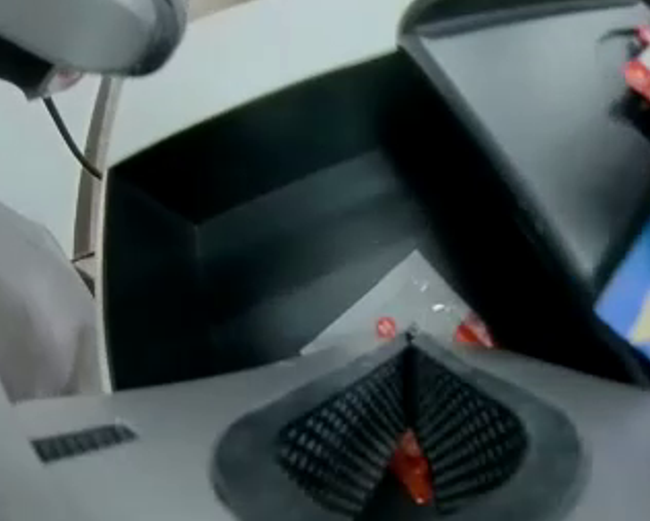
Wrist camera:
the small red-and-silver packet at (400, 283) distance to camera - 4.5 inches.
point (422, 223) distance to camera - 4.8 inches.
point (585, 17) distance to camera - 2.6 inches.
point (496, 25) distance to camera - 2.9 inches.
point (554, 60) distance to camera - 2.6 inches.
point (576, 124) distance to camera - 2.3 inches.
